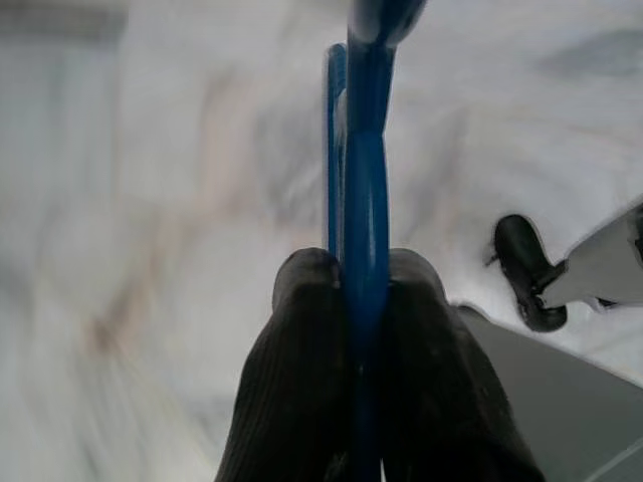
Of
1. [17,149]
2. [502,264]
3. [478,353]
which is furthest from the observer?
[17,149]

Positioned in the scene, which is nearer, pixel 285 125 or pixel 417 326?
pixel 417 326

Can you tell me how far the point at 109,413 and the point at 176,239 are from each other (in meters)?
0.310

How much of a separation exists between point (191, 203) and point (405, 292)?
649 millimetres

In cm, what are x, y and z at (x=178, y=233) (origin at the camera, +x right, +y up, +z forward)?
(-24.4, 1.0, 67.0)

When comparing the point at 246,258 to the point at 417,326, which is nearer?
the point at 417,326

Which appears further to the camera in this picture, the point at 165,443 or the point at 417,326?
the point at 165,443

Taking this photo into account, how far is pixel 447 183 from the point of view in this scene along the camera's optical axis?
0.657 meters

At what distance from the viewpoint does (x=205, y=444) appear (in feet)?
2.174

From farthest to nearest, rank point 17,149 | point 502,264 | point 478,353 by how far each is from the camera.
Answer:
point 17,149 > point 502,264 > point 478,353

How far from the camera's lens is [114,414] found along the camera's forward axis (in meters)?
0.667

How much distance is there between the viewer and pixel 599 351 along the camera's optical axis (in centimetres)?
64.2

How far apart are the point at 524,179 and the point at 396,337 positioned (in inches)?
26.82

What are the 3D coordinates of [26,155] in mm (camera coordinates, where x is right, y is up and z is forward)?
(-612, 172, 823)

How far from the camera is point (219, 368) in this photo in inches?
26.13

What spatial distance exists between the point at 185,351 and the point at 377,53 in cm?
67.8

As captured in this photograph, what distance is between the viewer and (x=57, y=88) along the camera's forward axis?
84.3 cm

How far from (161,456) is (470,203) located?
2.150 feet

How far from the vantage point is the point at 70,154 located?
795 millimetres

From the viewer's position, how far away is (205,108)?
68.9 centimetres

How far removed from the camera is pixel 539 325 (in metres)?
0.621

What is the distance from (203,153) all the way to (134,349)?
347 millimetres

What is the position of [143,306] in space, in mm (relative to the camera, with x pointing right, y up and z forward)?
(-303, -112, 670)
